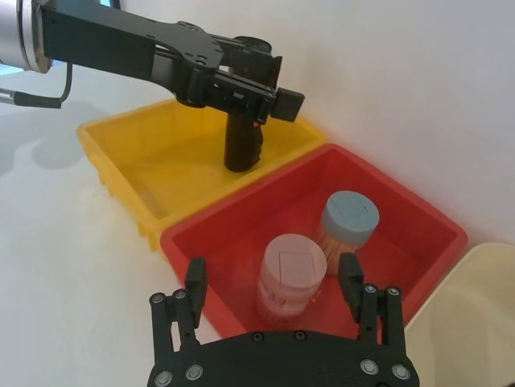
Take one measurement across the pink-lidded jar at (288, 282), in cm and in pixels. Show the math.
Real size ≈ 7.0 cm
Opposite edges: (279, 316), (303, 235)
Apparent size = √((303 - 279)² + (316 - 235)²) = 84 px
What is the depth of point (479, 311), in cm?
28.4
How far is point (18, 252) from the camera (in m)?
0.317
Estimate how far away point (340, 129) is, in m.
0.408
